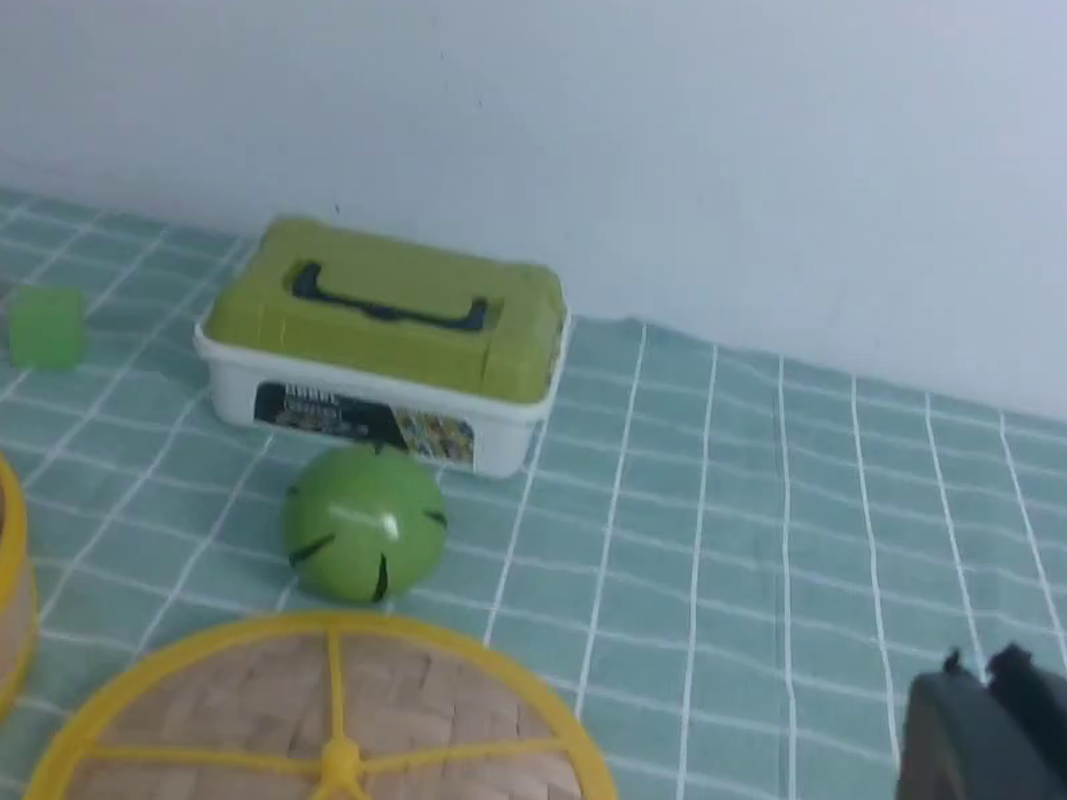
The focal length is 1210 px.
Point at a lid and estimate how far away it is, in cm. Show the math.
Location: (354, 300)
Edge pixels: (240, 277), (559, 340)
Size in the image = √((559 − 240)² + (340 − 277)²) = 325 px
Real size ≈ 16.5 cm
Distance from the camera = focal length × real size / size in the image = 1210 × 16.5 / 325 = 61.4 cm
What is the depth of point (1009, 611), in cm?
59.7
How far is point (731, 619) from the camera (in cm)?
56.6
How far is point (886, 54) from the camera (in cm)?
65.8
